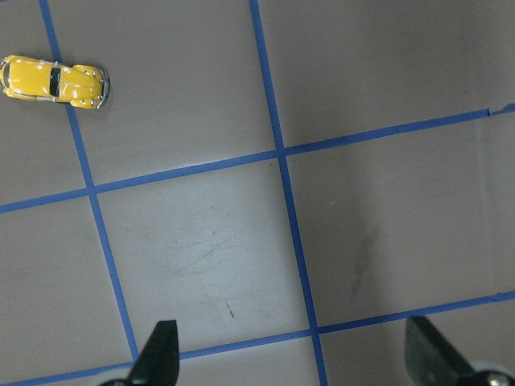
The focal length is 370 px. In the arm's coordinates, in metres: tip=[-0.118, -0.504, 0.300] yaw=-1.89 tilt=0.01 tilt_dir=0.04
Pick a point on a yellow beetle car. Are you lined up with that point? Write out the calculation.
Yellow beetle car: at (27, 78)
Where the gripper would land: (272, 213)
Error right in the image ≈ -0.270 m
Error up in the image ≈ 0.164 m
Image right, in the arm's axes = (cos(yaw), sin(yaw)) = (cos(-1.89), sin(-1.89)) = (-0.314, -0.949)
Image up, in the arm's axes = (-sin(yaw), cos(yaw)) = (0.949, -0.314)
Move = error right × image right + error up × image up = -0.270 × (-0.314, -0.949) + 0.164 × (0.949, -0.314) = (0.240, 0.205) m
New position = tip + move = (-0.118, -0.504) + (0.240, 0.205) = (0.122, -0.299) m
Distance to move = √(0.240² + 0.205²) = 0.316 m
Lined up (within 0.02 m)? 0.316 ≥ 0.02, so no
